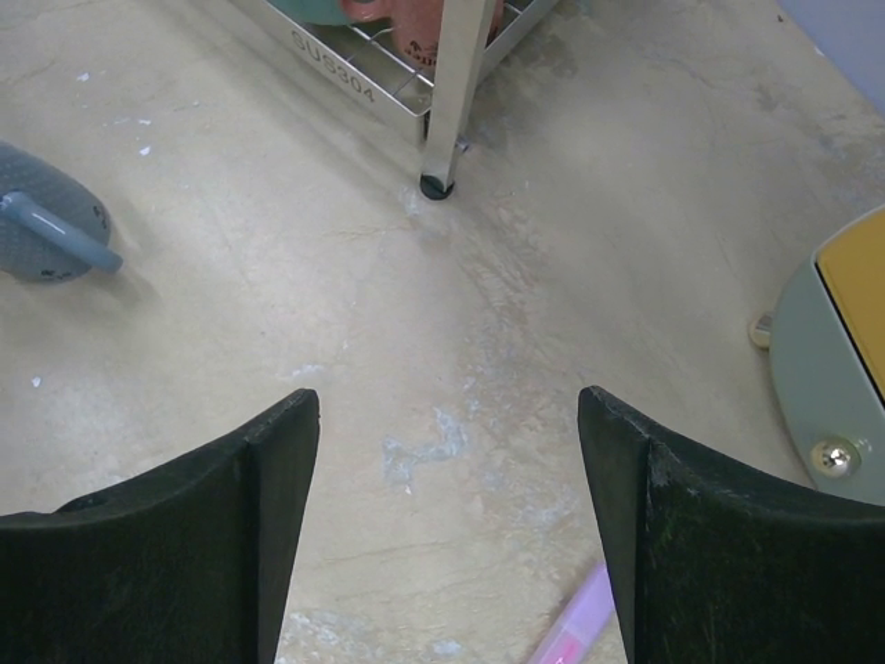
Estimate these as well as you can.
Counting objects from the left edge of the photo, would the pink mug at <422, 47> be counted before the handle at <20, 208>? no
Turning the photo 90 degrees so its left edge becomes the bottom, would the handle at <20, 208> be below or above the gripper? below
